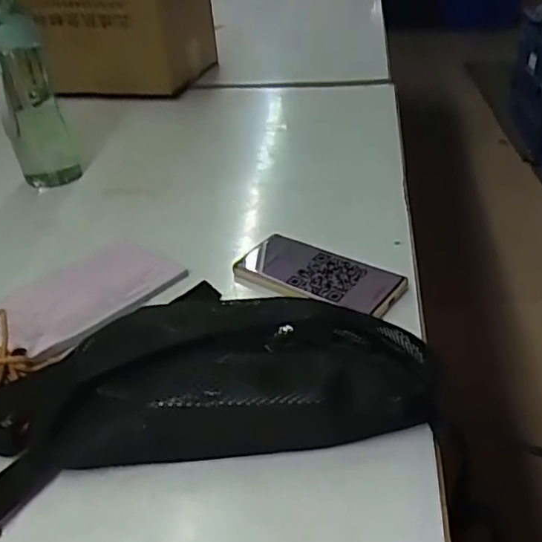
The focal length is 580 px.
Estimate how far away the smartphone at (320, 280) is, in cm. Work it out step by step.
Opposite edges: (245, 254), (398, 299)
Physical size across the view ≈ 16.0 cm
Apparent size = √((398 - 245)² + (299 - 254)²) = 159 px
Depth = focal length · physical size / apparent size = 580 · 16.0 / 159 = 58.4 cm
